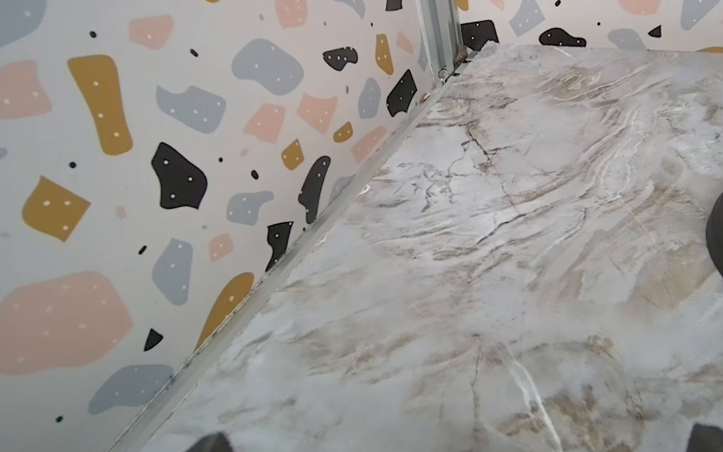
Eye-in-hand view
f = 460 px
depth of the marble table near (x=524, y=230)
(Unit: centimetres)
About 26.6 cm

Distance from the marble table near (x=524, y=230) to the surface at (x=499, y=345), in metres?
About 0.076 m

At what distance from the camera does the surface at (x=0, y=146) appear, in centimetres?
About 25.4 cm

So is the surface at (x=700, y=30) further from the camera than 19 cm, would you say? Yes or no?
Yes

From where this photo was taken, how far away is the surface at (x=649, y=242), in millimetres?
About 231 mm

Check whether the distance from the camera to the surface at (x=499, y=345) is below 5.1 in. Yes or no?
No

